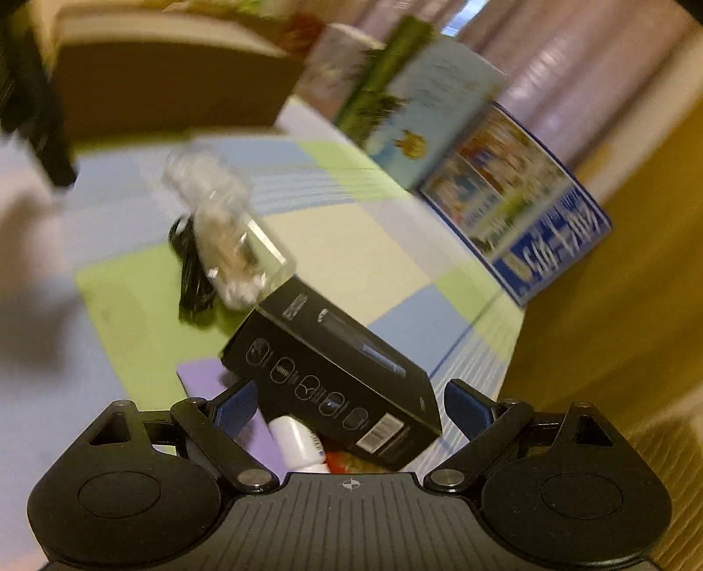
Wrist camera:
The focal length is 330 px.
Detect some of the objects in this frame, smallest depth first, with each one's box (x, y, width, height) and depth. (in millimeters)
black box: [222, 277, 220, 193], 145 mm
white bottle: [268, 416, 62, 57], 157 mm
purple notebook: [177, 358, 111, 123], 175 mm
black cable: [168, 216, 48, 104], 197 mm
clear plastic bag: [164, 148, 131, 163], 203 mm
white bottle: [163, 145, 88, 68], 270 mm
light blue book: [364, 37, 141, 153], 434 mm
green book: [334, 16, 103, 132], 507 mm

